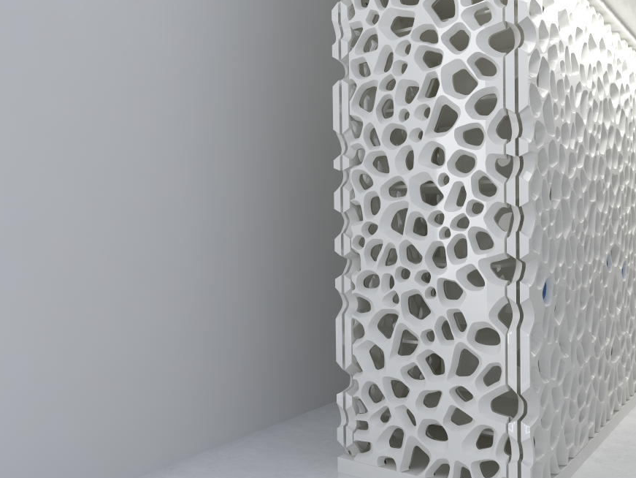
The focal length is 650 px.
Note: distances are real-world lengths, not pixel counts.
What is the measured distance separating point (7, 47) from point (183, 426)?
2628 millimetres

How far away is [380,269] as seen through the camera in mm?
3989

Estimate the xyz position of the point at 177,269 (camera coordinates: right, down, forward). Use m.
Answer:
(-0.96, 0.21, 4.43)

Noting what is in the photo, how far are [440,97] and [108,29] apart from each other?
2069 millimetres

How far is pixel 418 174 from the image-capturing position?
3.81 m

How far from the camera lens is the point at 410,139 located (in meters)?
3.84

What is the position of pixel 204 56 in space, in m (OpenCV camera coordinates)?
(-0.81, -1.30, 4.64)

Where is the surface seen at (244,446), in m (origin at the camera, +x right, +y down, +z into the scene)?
(-0.53, 1.52, 4.72)

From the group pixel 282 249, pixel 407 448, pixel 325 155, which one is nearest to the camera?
pixel 407 448

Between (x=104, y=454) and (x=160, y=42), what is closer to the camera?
(x=104, y=454)

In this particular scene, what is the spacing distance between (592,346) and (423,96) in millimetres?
2145

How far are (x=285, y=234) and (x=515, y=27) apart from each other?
2.55m

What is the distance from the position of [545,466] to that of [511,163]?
1960mm

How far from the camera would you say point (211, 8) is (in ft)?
15.4

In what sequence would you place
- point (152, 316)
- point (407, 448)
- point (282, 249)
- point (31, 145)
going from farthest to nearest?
point (282, 249) > point (152, 316) > point (407, 448) > point (31, 145)

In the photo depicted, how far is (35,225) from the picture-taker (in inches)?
142

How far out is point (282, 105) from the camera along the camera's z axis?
5.34m

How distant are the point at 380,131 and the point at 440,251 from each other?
47.6 inches

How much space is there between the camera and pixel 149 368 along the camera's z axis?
167 inches

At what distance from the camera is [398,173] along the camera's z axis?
3889mm

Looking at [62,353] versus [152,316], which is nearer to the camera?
[62,353]

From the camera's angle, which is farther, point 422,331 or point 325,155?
point 325,155

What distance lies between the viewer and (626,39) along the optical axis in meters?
5.36
